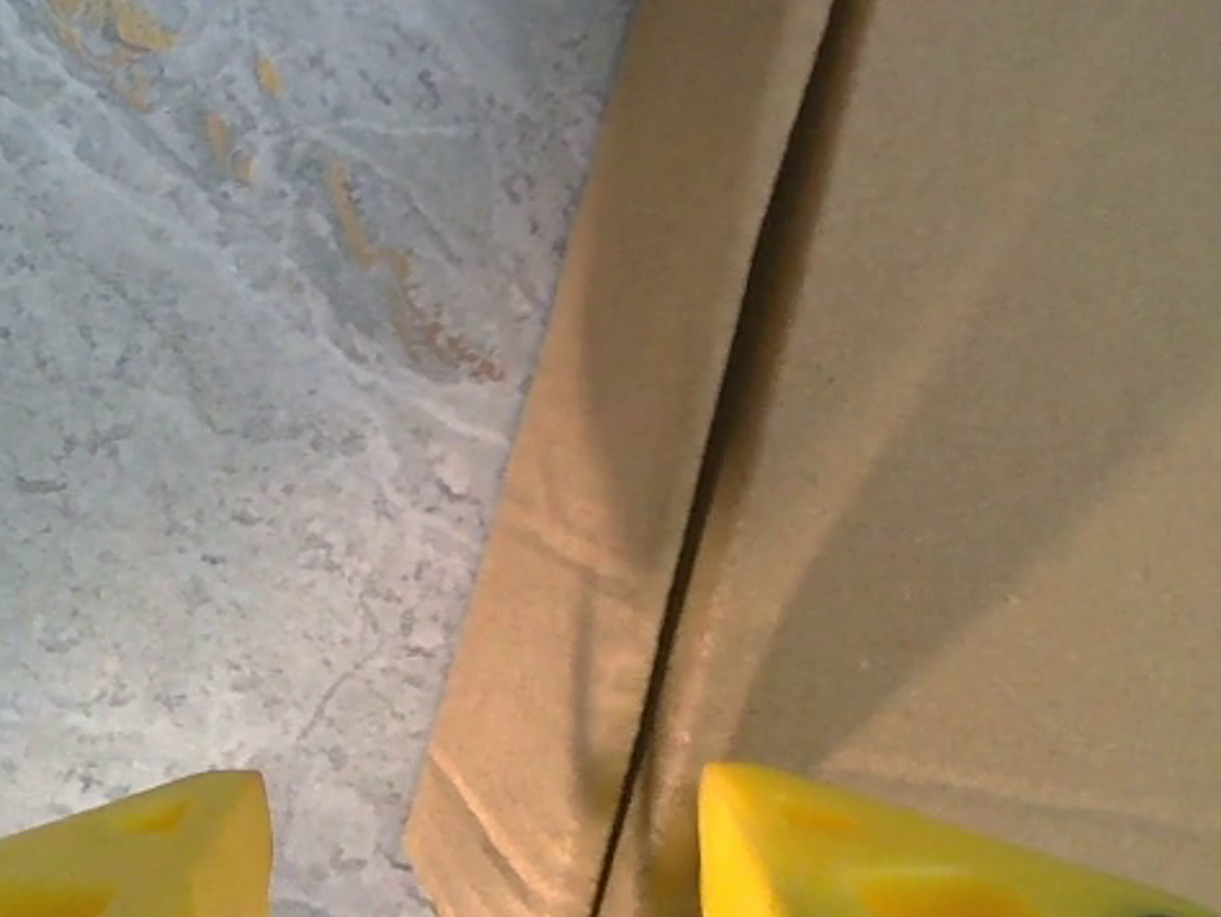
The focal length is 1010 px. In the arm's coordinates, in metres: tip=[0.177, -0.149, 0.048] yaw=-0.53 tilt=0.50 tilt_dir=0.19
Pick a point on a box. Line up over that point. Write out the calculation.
Box: pixel (887, 506)
Going straight down, the gripper lands at: (357, 685)
Offset right in the picture ≈ 0.041 m
Offset up in the picture ≈ 0.029 m
Picture right, in the arm's axes = (cos(yaw), sin(yaw)) = (cos(-0.53), sin(-0.53)) = (0.863, -0.506)
Picture up, in the arm's axes = (-sin(yaw), cos(yaw)) = (0.506, 0.863)
Move = offset right * picture right + offset up * picture up = 0.041 * (0.863, -0.506) + 0.029 * (0.506, 0.863) = (0.050, 0.004) m
Goal = tip + move = (0.177, -0.149) + (0.050, 0.004) = (0.227, -0.145) m
Length of the move = sqrt(0.050^2 + 0.004^2) = 0.050 m
Lined up before moving (within 0.02 m)? 0.050 >= 0.02, so no
